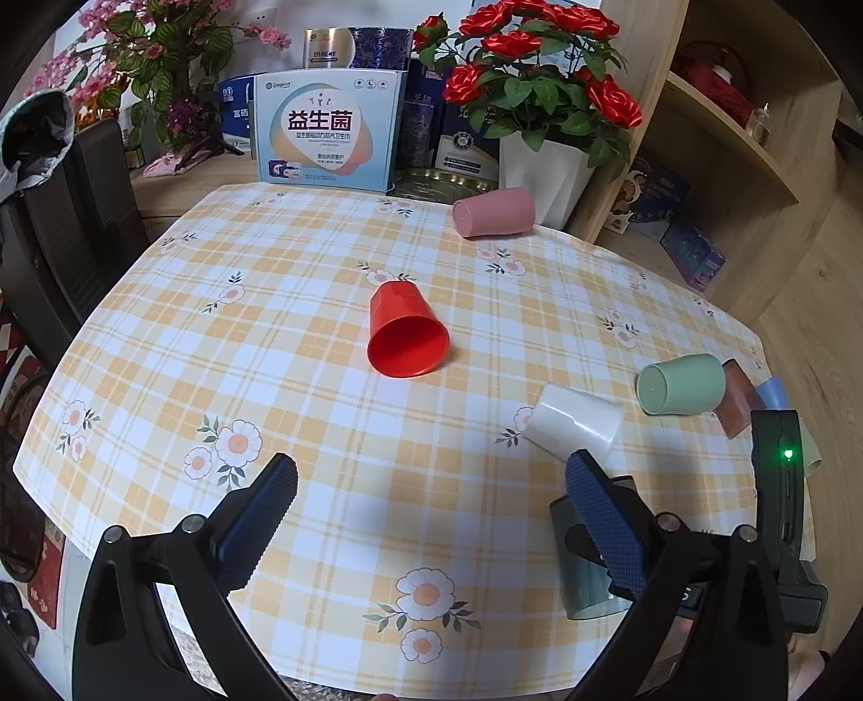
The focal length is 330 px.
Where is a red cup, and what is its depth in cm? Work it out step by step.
Position in the image: (409, 342)
Opposite edges: (408, 281), (408, 377)
Size in the image = 377 − 281 = 96 px
True size ≈ 8.3 cm
Distance from the camera = focal length × true size / size in the image = 330 × 8.3 / 96 = 28.5 cm
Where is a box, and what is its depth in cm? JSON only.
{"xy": [324, 125], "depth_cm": 45.3}
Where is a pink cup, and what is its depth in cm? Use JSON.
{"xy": [501, 212], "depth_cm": 41.7}
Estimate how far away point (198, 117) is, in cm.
52.7
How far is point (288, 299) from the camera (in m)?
0.318
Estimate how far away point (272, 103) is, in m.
0.411
